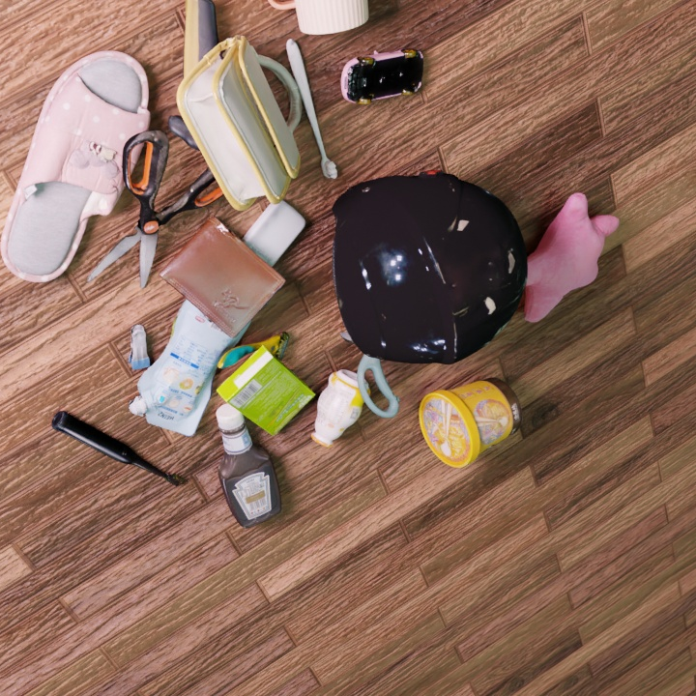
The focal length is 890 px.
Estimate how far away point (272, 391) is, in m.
1.174
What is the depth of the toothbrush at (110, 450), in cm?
117.1
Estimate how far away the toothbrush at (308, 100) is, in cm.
106.8
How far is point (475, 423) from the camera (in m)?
1.282
